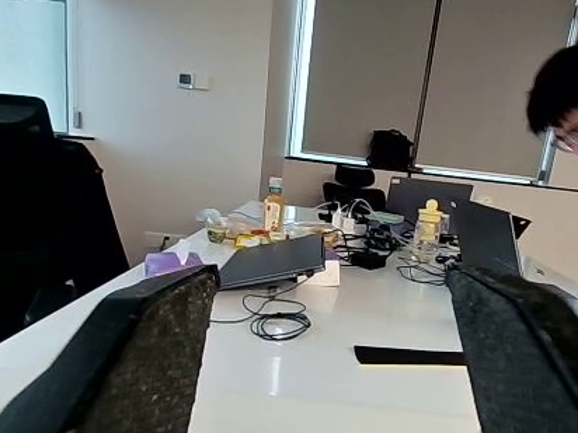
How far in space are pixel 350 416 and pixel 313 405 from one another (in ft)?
0.145

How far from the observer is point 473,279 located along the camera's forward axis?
8.4cm

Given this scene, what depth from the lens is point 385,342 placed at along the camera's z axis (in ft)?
2.155

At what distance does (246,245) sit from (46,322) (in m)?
0.553

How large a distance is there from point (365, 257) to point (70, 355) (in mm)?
1085

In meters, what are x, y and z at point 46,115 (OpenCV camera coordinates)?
(-0.692, -0.286, 1.314)

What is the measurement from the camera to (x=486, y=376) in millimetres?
75

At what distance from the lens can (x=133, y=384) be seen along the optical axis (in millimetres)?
63

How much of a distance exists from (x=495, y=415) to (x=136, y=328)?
6.3cm

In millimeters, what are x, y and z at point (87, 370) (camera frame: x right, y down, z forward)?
(-27, 21, 59)

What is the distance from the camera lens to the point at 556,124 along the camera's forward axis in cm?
79.8

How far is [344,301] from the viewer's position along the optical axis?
829 millimetres

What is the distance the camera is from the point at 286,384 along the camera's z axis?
1.703 feet

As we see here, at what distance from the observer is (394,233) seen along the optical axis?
136.7cm

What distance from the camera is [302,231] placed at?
1.227m

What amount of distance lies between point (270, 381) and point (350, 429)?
0.122 m

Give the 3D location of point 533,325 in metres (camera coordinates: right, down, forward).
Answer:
(0.038, 0.017, 0.063)

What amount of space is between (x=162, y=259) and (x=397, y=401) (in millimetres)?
481
